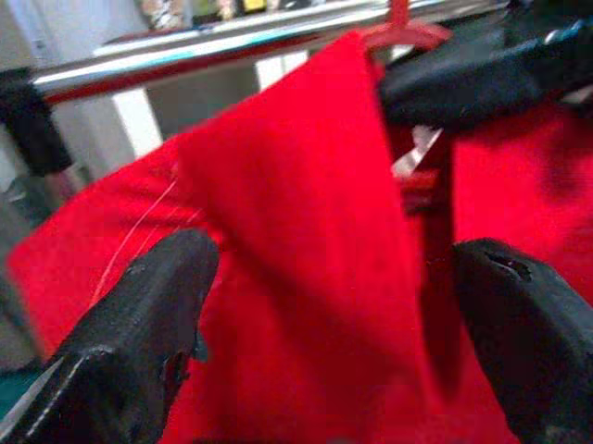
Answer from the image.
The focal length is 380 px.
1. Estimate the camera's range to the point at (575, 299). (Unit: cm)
6.5 centimeters.
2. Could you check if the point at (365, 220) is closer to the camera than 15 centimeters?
Yep.
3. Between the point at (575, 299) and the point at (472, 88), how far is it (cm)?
6.6 centimeters.
